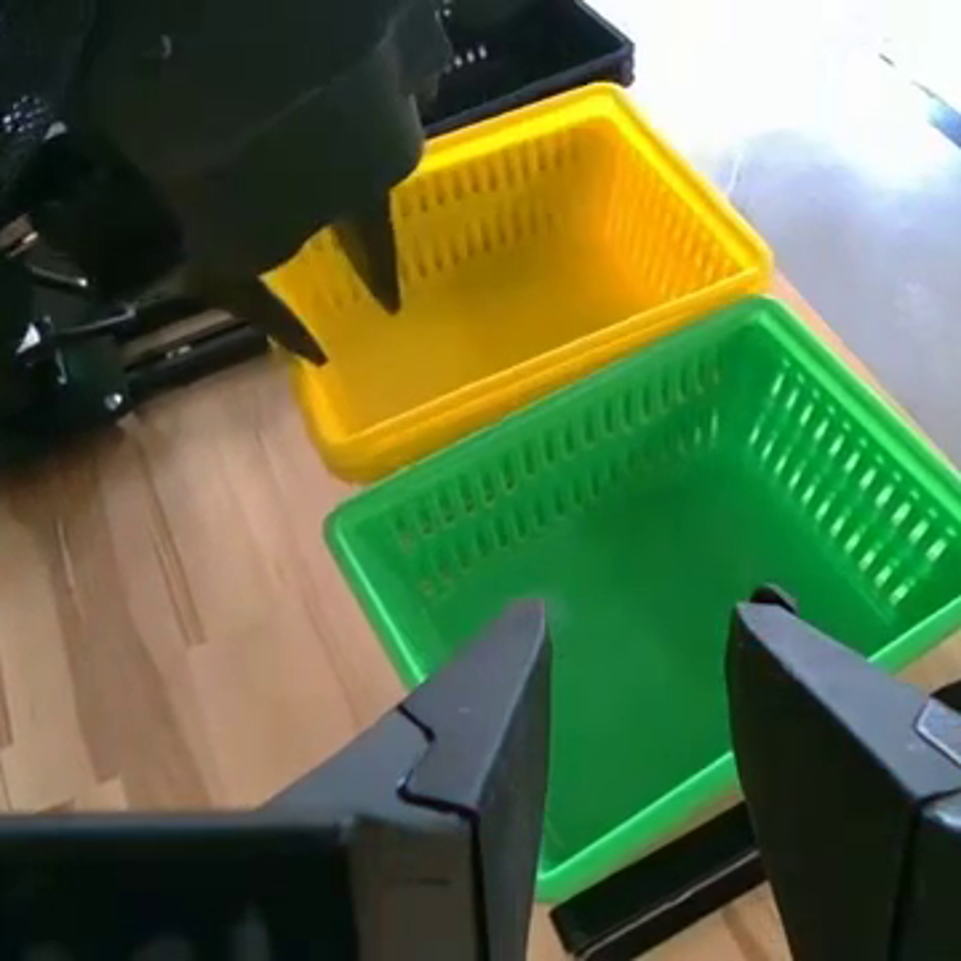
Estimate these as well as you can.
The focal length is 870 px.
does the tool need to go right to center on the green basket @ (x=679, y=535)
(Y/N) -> Y.
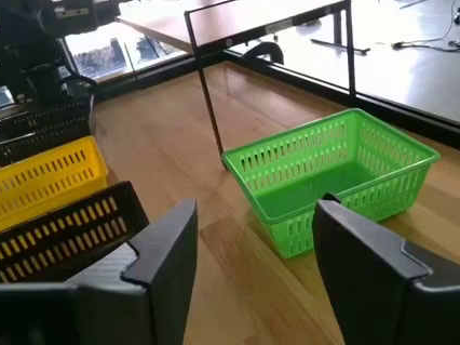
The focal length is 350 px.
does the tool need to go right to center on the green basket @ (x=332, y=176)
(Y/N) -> Y.
